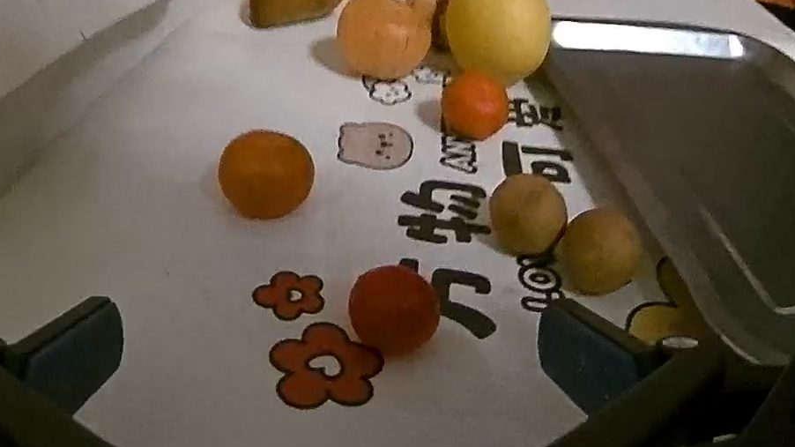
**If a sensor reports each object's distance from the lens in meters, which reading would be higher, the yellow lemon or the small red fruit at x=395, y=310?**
The yellow lemon.

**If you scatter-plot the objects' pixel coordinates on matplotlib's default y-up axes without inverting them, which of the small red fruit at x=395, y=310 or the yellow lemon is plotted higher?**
The small red fruit.

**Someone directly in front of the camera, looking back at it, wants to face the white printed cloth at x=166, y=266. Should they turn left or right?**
Right.

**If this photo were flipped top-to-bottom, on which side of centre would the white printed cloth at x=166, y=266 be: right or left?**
Left.

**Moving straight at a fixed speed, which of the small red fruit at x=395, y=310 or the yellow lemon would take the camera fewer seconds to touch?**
The small red fruit.

